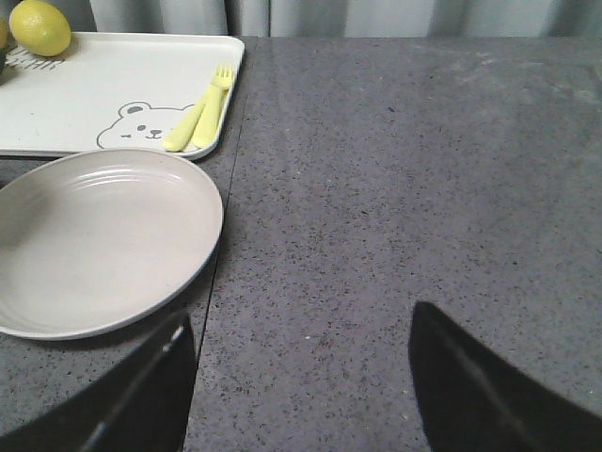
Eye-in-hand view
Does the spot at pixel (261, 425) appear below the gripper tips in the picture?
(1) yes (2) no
1

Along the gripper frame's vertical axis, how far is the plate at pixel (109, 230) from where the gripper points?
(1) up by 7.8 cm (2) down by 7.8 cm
2

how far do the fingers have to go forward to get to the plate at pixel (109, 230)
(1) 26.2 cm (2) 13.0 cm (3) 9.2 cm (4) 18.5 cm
1

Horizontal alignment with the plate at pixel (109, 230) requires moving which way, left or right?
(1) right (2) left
2

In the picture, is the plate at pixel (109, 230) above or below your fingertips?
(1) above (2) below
1

